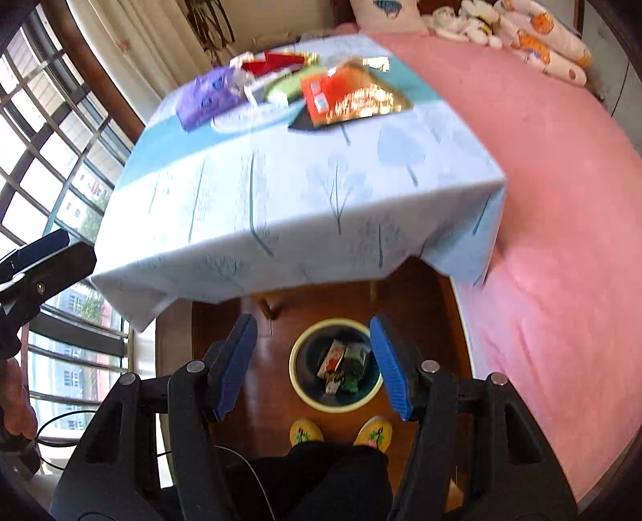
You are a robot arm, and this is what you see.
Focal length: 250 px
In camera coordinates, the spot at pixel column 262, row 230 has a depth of 0.255 m.
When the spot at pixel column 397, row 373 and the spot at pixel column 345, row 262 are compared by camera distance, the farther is the spot at pixel column 345, row 262.
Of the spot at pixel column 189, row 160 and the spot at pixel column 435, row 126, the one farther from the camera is the spot at pixel column 189, row 160.
